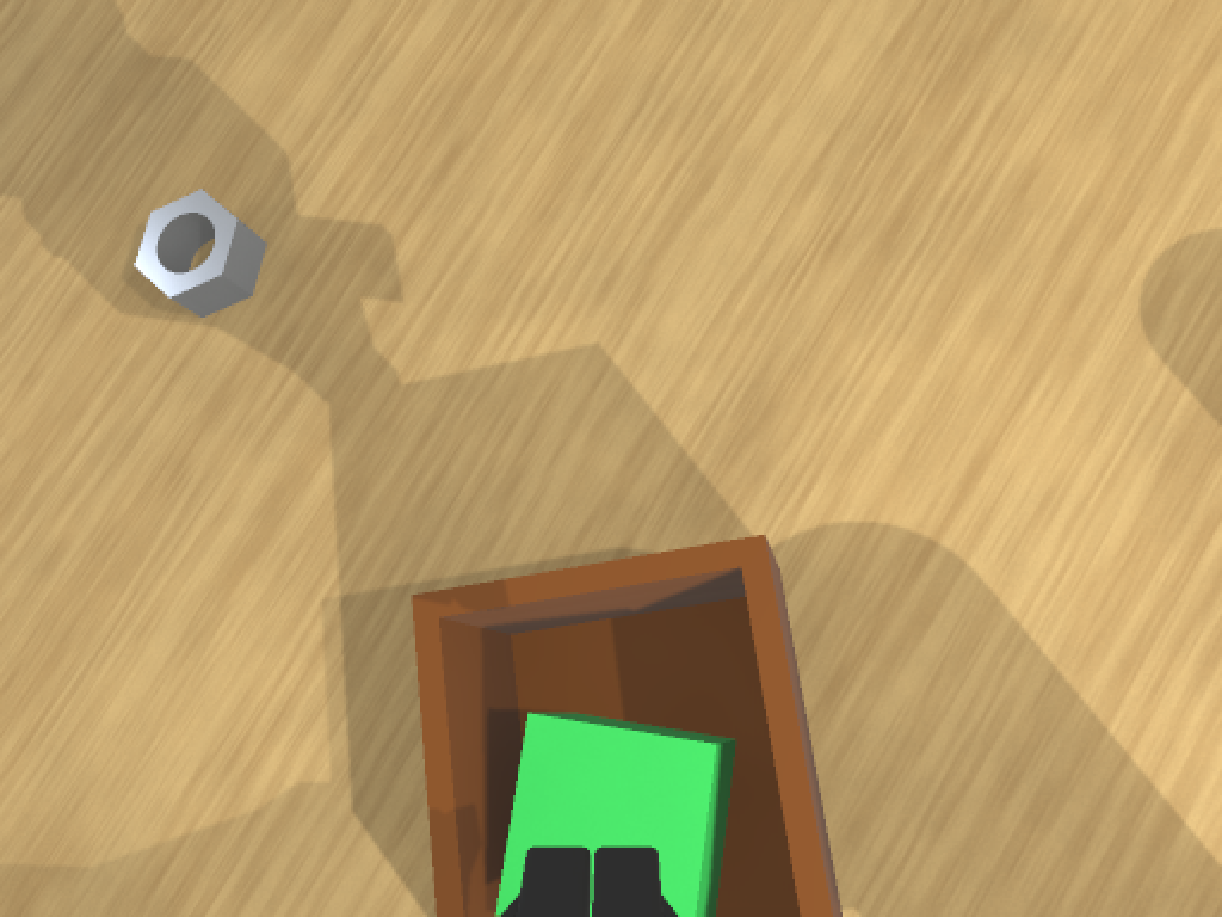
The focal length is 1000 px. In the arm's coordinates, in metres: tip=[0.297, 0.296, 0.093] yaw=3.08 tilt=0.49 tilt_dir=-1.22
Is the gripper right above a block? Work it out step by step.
Block: at (624, 801)
Where the gripper would land: (651, 833)
Offset right in the picture ≈ -0.006 m
Offset up in the picture ≈ 0.007 m
Picture right, in the arm's axes = (cos(yaw), sin(yaw)) = (cos(3.08), sin(3.08)) = (-0.998, 0.062)
Picture up, in the arm's axes = (-sin(yaw), cos(yaw)) = (-0.062, -0.998)
Move = offset right × picture right + offset up × picture up = -0.006 × (-0.998, 0.062) + 0.007 × (-0.062, -0.998) = (0.006, -0.007) m
Target = tip + move = (0.297, 0.296) + (0.006, -0.007) = (0.303, 0.289) m
Distance to move = √(0.006² + (-0.007)²) = 0.009 m
Lined up (within 0.02 m)? 0.009 < 0.02, so yes
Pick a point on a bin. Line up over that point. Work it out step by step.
Bin: at (626, 669)
Where the gripper would land: (651, 833)
Offset right in the picture ≈ -0.014 m
Offset up in the picture ≈ 0.036 m
Picture right, in the arm's axes = (cos(yaw), sin(yaw)) = (cos(3.08), sin(3.08)) = (-0.998, 0.062)
Picture up, in the arm's axes = (-sin(yaw), cos(yaw)) = (-0.062, -0.998)
Move = offset right × picture right + offset up × picture up = -0.014 × (-0.998, 0.062) + 0.036 × (-0.062, -0.998) = (0.012, -0.037) m
Target = tip + move = (0.297, 0.296) + (0.012, -0.037) = (0.309, 0.259) m
Distance to move = √(0.012² + (-0.037)²) = 0.039 m
Lined up before the move (within 0.02 m)? 0.039 ≥ 0.02, so no
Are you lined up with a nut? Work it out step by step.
Nut: at (184, 239)
Where the gripper would land: (651, 833)
Offset right in the picture ≈ -0.160 m
Offset up in the picture ≈ 0.173 m
Picture right, in the arm's axes = (cos(yaw), sin(yaw)) = (cos(3.08), sin(3.08)) = (-0.998, 0.062)
Picture up, in the arm's axes = (-sin(yaw), cos(yaw)) = (-0.062, -0.998)
Move = offset right × picture right + offset up × picture up = -0.160 × (-0.998, 0.062) + 0.173 × (-0.062, -0.998) = (0.149, -0.183) m
Target = tip + move = (0.297, 0.296) + (0.149, -0.183) = (0.446, 0.113) m
Distance to move = √(0.149² + (-0.183)²) = 0.236 m
Lined up (within 0.02 m)? 0.236 ≥ 0.02, so no
